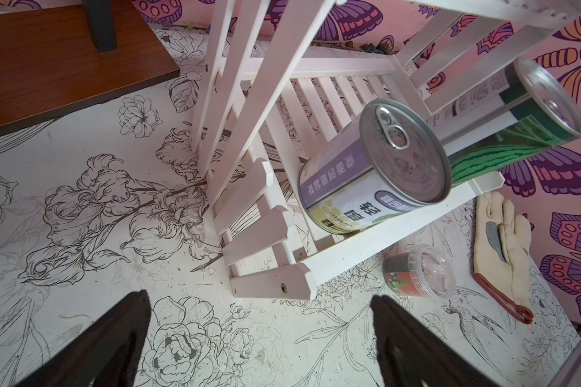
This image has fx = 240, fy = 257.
Find how much the watermelon-patterned can at pixel (379, 172) is above or below the end effector axis, per the wrist camera.
=> 26 mm up
gripper pushed 99 mm where it points... still short of the watermelon-patterned can at pixel (379, 172)? Yes or no?
=> no
quick check: the watermelon-patterned can at pixel (379, 172) left or right of the tool tip
=> right
